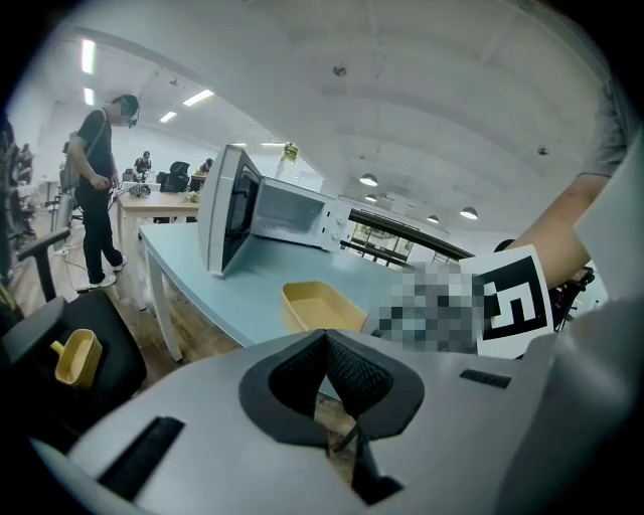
How much further from the lens than the container seen at [319, 305] is the microwave seen at [292, 211]? Reply in plain English.
Something like 0.373 m.

Need depth of the point at [313, 215] from the camera. Reply in plain English.
The point at [313, 215] sits about 0.700 m away.

Depth check: which is nearer the camera, the point at [406, 133] or the point at [289, 259]? Reply in plain English.
It looks like the point at [289, 259] is nearer.

Estimate depth: the point at [313, 234]. Reply in plain English.
0.720 m.

Of the two, the point at [342, 251] and the point at [293, 123], which one is farther back? Reply in plain English.
The point at [293, 123], by depth.

I want to know how far the point at [293, 123] is from the microwave seen at [292, 211]. Reply in plain English.
It's about 2.986 m.

Where along the depth axis is the point at [281, 130], counting from the camera? Reply in plain English.
Around 2.375 m.

In three-dimensional space, how far apart are the container seen at [319, 305] and the point at [313, 234]? Reply in plain English.
I get 0.466 m.

